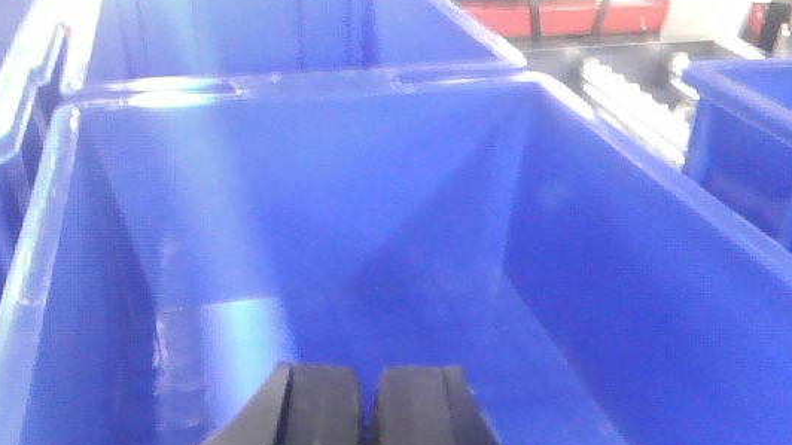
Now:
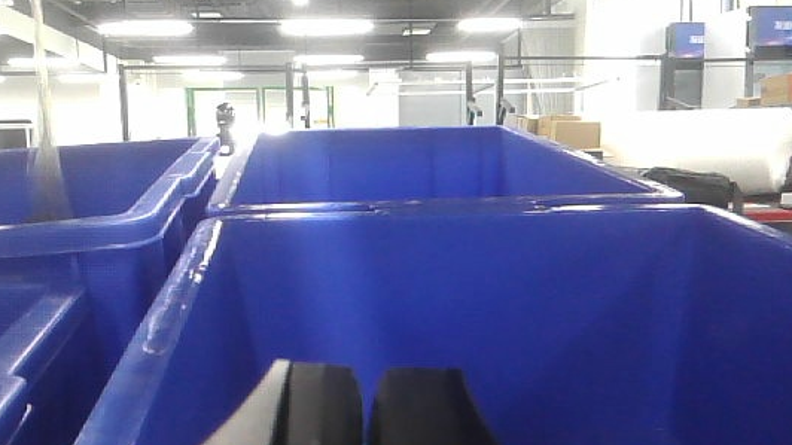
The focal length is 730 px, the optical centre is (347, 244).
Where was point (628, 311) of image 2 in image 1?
[472, 177]
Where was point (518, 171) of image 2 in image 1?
[385, 7]
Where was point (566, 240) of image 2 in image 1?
[418, 117]
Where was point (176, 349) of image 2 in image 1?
[50, 287]
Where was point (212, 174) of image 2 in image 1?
[63, 42]
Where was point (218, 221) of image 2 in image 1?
[75, 110]
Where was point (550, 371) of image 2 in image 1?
[404, 232]
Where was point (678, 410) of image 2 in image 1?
[510, 258]
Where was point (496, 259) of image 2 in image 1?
[354, 137]
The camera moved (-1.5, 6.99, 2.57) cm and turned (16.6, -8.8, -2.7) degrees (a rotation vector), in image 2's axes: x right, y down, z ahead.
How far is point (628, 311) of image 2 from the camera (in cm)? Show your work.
Same point in image 1: (472, 177)
Lens distortion: small
With the camera's turn undone = (472, 177) rotated by (-16.6, 8.8, 2.7) degrees = (594, 402)
Parallax in y = 402 − 311 = 91 px
Pixels from centre = 402 − 244 = 158 px
Depth = (focal length × move down − pixels from centre × move ahead) / parallax = (730 × 6.99 − 158 × 2.57) / 91 = (5102.7 − 406.06) / 91 = 4696.64 / 91 = 51.6 cm
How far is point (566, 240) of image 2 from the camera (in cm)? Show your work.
Same point in image 1: (418, 117)
Lens distortion: small
With the camera's turn undone = (418, 117) rotated by (-16.6, 8.8, 2.7) degrees = (535, 336)
Parallax in y = 336 − 240 = 96 px
Pixels from centre = 336 − 244 = 92 px
Depth = (focal length × move down − pixels from centre × move ahead) / parallax = (730 × 6.99 − 92 × 2.57) / 96 = (5102.7 − 236.44) / 96 = 4866.26 / 96 = 50.7 cm
